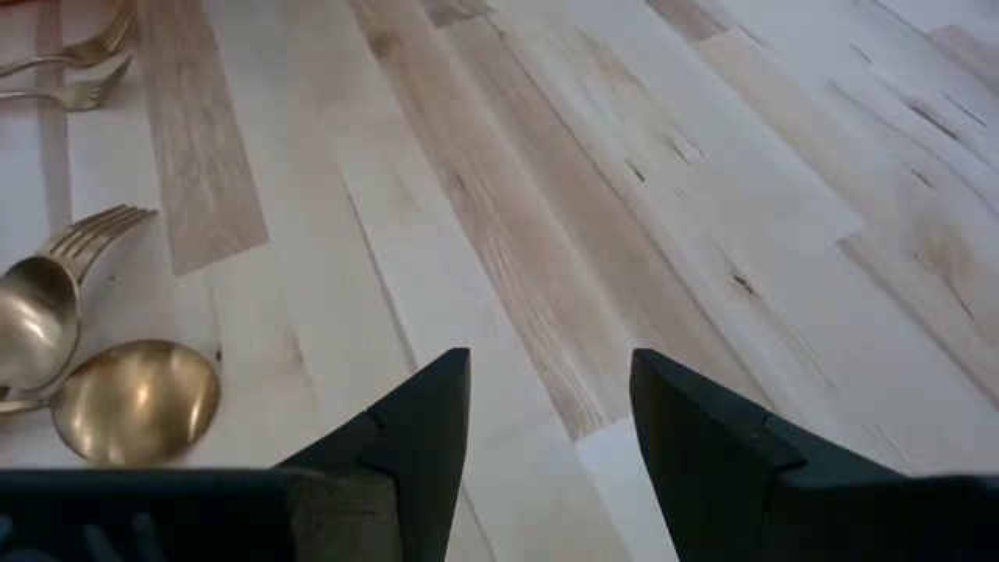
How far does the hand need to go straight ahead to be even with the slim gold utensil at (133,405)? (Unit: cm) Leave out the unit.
7.2
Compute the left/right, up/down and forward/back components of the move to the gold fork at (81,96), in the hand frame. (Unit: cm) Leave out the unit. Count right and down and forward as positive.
[-26.8, -5.4, +22.5]
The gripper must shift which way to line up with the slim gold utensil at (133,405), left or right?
left
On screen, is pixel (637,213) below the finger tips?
no
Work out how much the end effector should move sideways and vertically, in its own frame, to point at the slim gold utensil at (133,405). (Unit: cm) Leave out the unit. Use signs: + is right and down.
[-15.9, +5.9]
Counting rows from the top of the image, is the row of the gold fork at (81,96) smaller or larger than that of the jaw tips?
smaller
